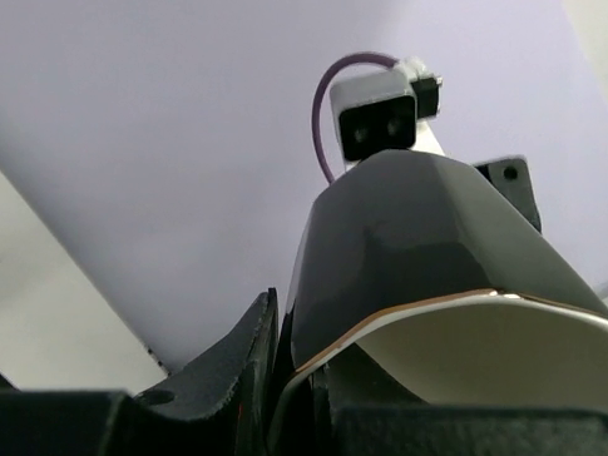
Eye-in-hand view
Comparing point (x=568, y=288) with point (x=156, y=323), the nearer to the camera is point (x=568, y=288).
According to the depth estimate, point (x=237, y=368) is 0.09 meters from the camera.
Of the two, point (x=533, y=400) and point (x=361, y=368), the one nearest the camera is point (x=361, y=368).
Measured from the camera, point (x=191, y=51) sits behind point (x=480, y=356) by 0.63 meters.
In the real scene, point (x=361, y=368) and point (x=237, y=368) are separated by 0.02 meters, point to point.
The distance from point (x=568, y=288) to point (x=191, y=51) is 0.77 meters.
